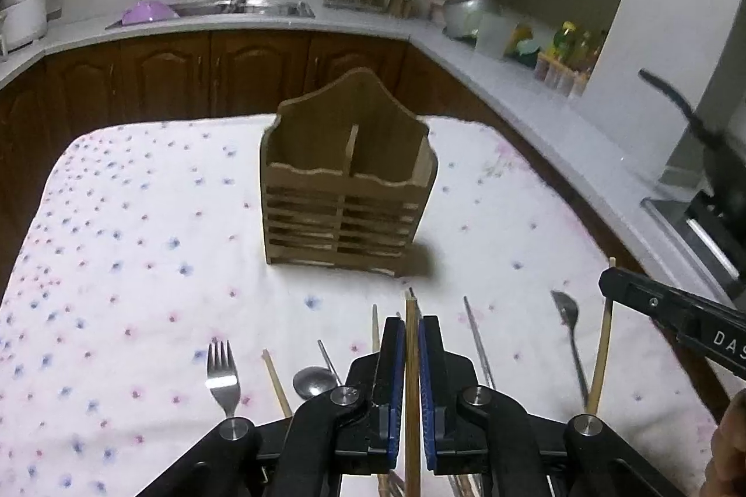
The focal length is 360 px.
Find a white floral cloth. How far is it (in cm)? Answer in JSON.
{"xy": [133, 262], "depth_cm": 28.9}
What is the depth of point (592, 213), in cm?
54.9
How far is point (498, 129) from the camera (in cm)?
77.3
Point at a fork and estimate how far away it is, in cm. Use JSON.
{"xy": [222, 381], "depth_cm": 24.0}
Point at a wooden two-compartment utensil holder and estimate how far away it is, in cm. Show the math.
Location: (346, 195)
Endpoints: (259, 160), (436, 177)
Size in the image = √((436 − 259)² + (177 − 160)²) = 178 px
Actual size ≈ 14.4 cm
Depth = focal length × actual size / size in the image = 360 × 14.4 / 178 = 29.1 cm
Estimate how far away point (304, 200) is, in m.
0.296
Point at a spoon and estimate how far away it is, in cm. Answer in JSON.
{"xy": [312, 381], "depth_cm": 26.4}
